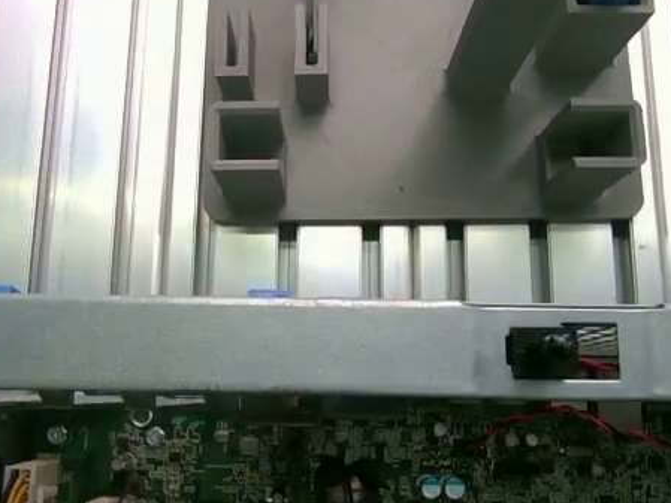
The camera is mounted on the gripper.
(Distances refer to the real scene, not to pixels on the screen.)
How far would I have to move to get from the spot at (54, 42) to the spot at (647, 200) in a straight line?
30.6 centimetres
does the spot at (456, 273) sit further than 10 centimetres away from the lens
yes
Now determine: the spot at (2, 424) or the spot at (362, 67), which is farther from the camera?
the spot at (362, 67)
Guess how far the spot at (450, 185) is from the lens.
28.3 centimetres
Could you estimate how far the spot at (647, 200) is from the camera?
28.9 centimetres
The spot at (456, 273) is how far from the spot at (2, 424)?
20.6 centimetres
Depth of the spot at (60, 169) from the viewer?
28.7 centimetres
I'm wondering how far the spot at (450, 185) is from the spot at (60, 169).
18.9 centimetres
